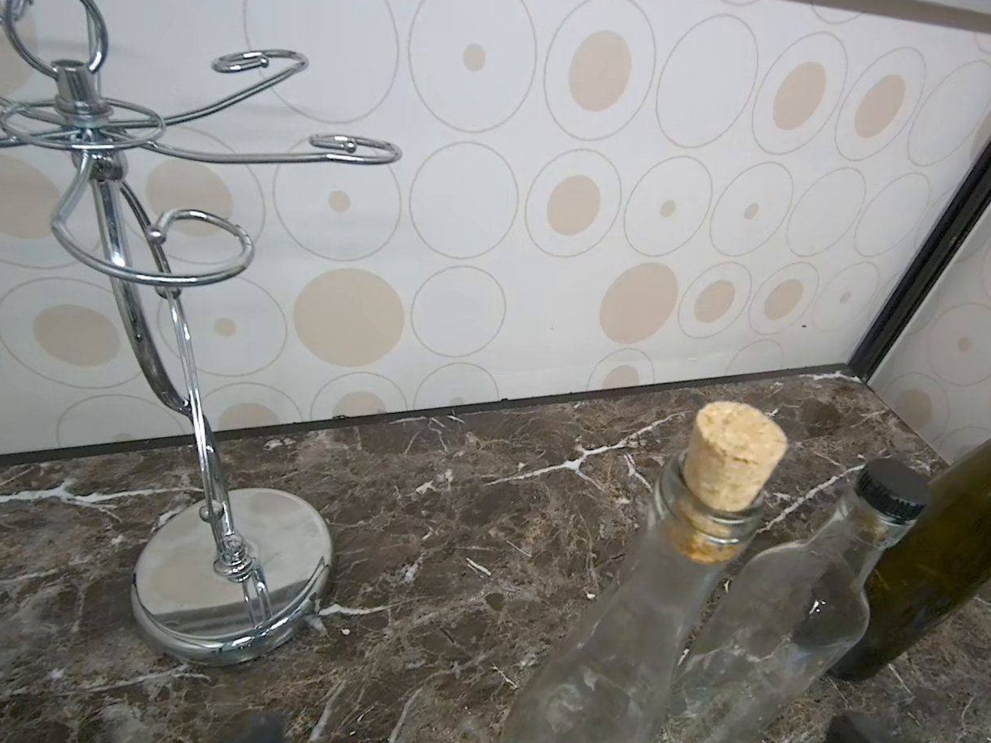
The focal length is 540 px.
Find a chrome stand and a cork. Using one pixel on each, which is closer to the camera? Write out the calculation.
Chrome stand: at (226, 590), depth ≈ 41.2 cm
Cork: at (737, 446), depth ≈ 12.9 cm
Compare the depths: 12.9 < 41.2
Closer to the camera: cork
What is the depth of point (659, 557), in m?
0.15
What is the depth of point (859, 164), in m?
0.63
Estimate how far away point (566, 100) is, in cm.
47.9
